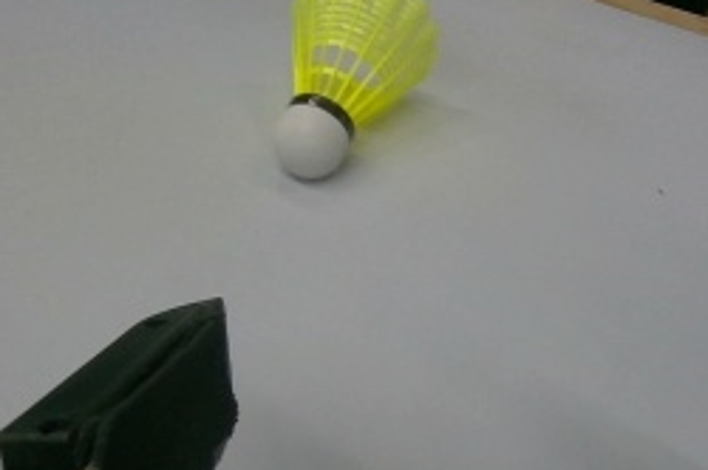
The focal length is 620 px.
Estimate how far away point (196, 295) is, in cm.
18.6
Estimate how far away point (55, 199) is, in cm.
21.1
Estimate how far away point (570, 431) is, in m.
0.16
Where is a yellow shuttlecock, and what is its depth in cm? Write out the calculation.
Location: (363, 29)
Opposite edges: (296, 63), (420, 80)
Size in pixels = √((420 − 296)² + (80 − 63)²) = 125 px
Real size ≈ 5.1 cm
Distance = focal length × real size / size in pixels = 620 × 5.1 / 125 = 25.3 cm
